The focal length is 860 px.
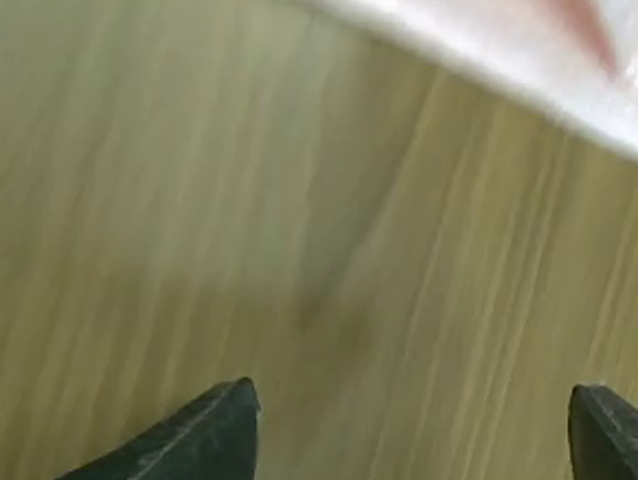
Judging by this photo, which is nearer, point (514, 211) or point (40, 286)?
point (40, 286)

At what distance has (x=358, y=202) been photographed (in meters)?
0.177

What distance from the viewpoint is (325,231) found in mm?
175

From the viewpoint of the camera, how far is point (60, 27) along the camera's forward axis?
151mm

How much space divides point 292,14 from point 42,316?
71 millimetres

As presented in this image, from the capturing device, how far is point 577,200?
0.203 m

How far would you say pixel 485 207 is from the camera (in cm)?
19.2

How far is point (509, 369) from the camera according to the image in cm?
19.8

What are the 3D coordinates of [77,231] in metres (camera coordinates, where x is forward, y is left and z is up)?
(0.154, 0.041, 0.001)

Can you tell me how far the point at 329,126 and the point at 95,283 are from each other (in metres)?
0.054

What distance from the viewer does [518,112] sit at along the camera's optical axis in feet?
0.634

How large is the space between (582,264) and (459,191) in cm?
4.1

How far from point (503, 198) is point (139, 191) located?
0.081 meters

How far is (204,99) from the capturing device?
162 millimetres

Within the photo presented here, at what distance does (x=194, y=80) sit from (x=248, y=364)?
2.14 inches

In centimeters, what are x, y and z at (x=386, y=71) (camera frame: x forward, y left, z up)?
(17.8, -1.4, 3.4)

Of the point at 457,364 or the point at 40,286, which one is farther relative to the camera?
the point at 457,364

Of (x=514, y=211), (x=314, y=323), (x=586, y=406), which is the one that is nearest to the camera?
(x=586, y=406)

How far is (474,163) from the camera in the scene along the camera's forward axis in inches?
7.45

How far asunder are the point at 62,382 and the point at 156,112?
0.050 metres

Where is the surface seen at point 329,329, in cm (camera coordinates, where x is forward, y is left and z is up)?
(17.7, -0.3, -1.9)

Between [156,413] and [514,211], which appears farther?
[514,211]

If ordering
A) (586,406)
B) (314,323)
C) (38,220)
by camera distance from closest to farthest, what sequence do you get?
(586,406) → (38,220) → (314,323)
